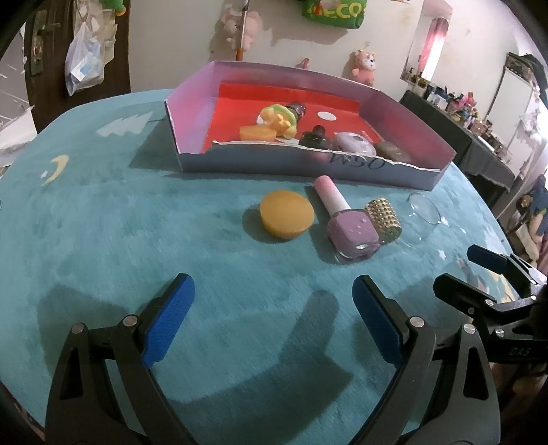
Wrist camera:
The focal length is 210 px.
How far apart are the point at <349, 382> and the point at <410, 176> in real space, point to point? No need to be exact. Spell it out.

twenty-one centimetres

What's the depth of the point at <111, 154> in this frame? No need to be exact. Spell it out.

eighteen centimetres

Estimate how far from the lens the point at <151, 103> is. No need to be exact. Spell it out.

twenty-eight centimetres

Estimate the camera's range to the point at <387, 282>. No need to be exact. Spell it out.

thirteen centimetres

